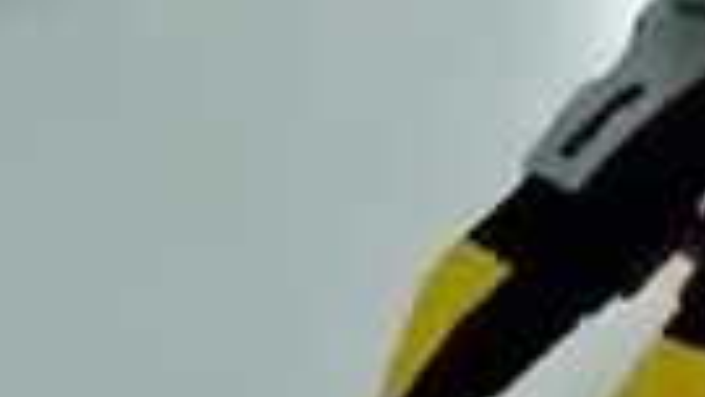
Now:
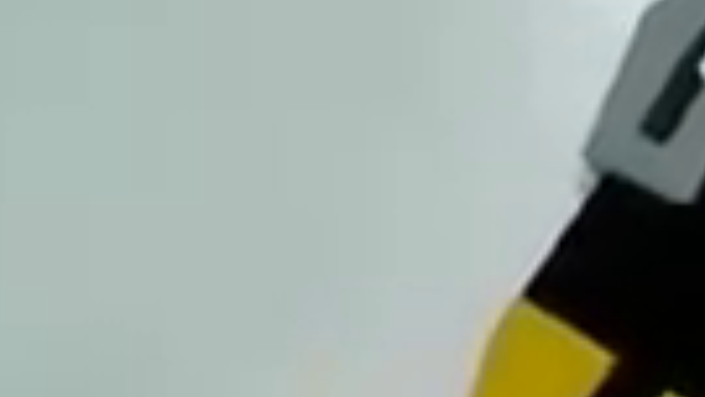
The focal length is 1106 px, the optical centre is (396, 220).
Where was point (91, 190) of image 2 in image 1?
[134, 324]
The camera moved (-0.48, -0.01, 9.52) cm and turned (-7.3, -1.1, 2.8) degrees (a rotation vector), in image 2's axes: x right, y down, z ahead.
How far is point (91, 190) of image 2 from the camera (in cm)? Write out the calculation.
In image 1: (134, 324)
Lens distortion: too large to triangulate
Estimated depth ≈ 24.7 cm
